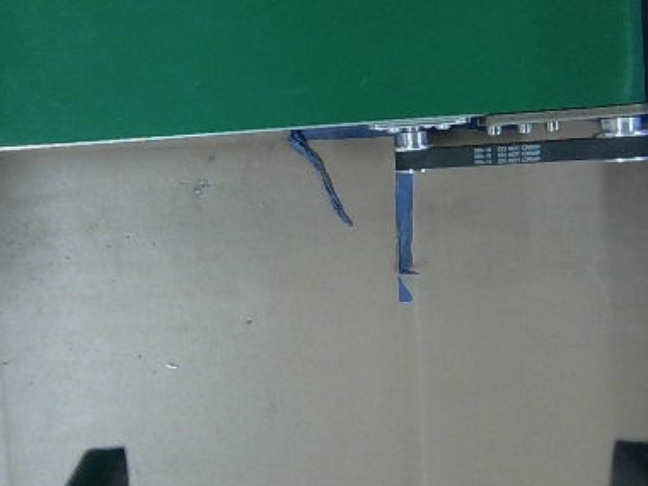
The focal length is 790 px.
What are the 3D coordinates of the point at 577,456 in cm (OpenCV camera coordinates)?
(14.8, 12.4, 47.9)

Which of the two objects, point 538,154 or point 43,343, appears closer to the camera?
point 538,154

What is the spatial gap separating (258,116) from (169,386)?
0.184 meters

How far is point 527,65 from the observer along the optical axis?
0.377 m

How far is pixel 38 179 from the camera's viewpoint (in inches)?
18.05

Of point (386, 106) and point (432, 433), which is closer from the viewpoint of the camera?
point (386, 106)

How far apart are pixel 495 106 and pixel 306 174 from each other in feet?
0.407

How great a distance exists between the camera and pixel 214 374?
0.475 meters

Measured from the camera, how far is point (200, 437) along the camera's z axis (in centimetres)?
48.0

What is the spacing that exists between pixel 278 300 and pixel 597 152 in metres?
0.196

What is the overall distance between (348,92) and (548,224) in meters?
0.155

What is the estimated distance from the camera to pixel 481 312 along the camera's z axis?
46.8 cm

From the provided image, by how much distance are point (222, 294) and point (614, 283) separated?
22.7 centimetres

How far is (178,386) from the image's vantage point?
47.6 cm

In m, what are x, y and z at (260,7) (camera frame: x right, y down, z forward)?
(-0.031, -0.114, 0.376)

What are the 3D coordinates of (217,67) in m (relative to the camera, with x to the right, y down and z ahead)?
(-0.052, -0.085, 0.379)

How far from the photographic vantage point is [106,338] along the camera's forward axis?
472mm

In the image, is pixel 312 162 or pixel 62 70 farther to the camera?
pixel 312 162

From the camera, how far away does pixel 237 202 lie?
0.460 m

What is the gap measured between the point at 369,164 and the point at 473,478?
0.195 m

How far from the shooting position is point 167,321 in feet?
1.543
